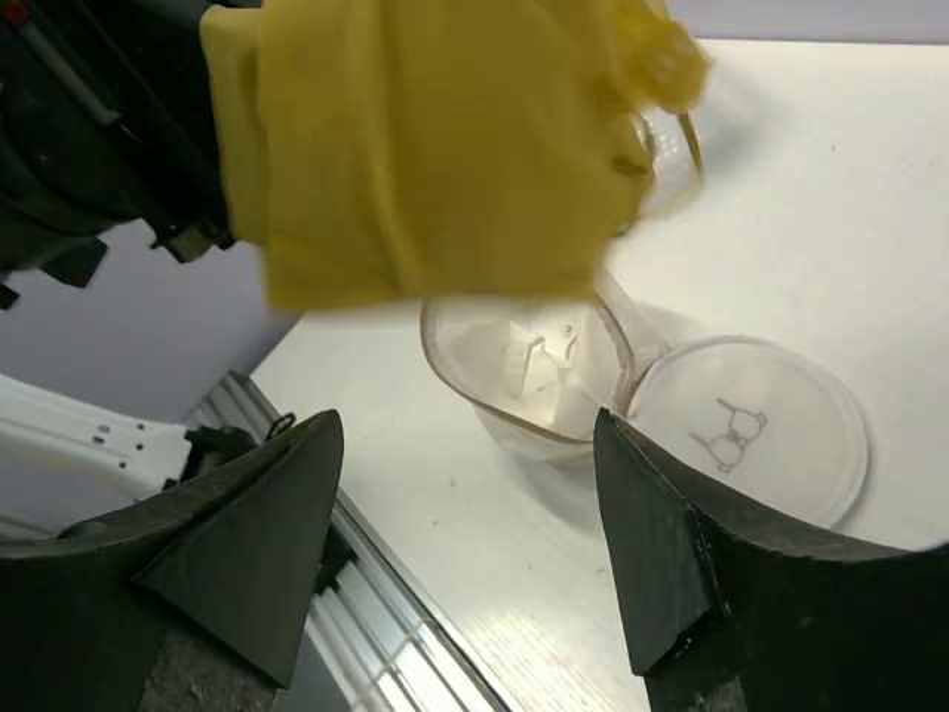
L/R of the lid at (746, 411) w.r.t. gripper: right
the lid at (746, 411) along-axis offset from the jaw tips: 0.17 meters
